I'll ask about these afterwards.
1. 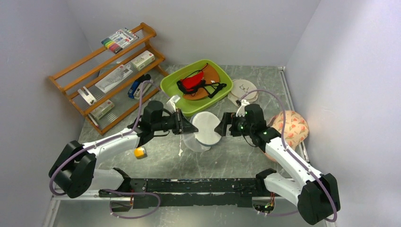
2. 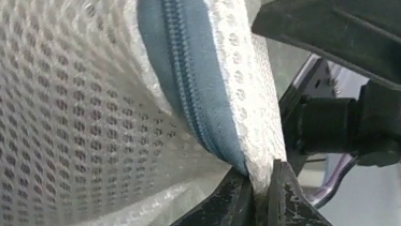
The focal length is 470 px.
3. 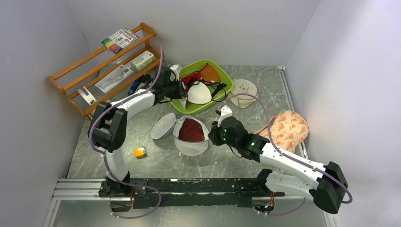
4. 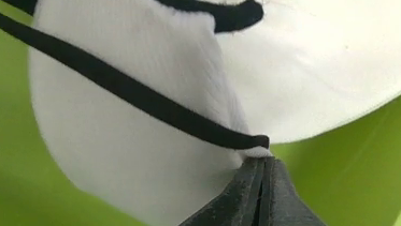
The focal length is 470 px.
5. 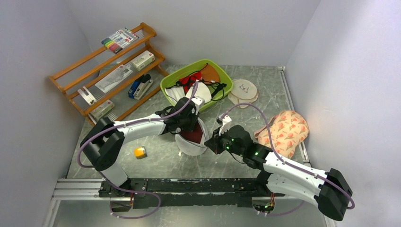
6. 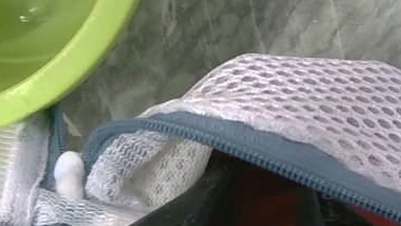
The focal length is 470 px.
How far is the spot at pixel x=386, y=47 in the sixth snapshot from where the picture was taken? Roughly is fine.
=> about 8 inches
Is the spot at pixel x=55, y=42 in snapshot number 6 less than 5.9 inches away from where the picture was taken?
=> no
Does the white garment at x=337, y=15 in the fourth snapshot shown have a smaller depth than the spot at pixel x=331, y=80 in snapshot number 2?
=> yes
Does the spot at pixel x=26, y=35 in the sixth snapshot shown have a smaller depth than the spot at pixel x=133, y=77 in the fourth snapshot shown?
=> no
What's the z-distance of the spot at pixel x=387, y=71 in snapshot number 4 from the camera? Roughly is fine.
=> about 8 inches
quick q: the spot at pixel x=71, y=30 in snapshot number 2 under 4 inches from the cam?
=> no
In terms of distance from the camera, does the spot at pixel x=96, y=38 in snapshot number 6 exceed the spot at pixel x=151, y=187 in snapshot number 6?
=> no
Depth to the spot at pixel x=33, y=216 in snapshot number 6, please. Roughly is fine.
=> about 7 inches
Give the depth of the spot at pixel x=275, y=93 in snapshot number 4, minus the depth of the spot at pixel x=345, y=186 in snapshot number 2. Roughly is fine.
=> -18 inches
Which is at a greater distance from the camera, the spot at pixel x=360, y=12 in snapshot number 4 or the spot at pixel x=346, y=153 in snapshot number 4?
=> the spot at pixel x=346, y=153 in snapshot number 4
